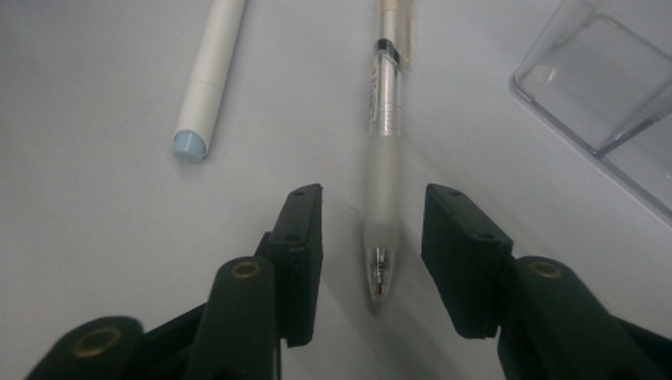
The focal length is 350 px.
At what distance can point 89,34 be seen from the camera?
0.507 ft

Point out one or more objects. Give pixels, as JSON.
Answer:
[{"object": "clear pen", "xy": [385, 170]}]

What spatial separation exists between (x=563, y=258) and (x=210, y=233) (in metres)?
0.120

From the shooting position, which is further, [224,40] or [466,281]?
[224,40]

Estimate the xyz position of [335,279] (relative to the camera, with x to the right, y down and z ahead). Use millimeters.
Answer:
(0, 30, 114)

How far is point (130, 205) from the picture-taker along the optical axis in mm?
126

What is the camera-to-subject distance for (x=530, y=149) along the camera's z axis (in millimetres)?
128

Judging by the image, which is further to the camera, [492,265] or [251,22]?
[251,22]

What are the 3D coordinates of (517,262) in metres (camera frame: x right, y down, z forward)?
(0.036, 0.014, 0.067)

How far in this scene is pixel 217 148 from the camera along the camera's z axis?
0.132 meters

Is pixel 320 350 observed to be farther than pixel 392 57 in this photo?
No

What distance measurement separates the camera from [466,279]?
0.238ft

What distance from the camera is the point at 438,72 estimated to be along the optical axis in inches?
5.55

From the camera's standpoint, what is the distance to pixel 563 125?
12.9cm

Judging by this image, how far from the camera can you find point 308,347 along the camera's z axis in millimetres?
107

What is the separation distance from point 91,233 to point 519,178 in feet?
0.509

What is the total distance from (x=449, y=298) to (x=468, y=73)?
0.098 meters

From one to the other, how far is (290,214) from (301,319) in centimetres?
2.3
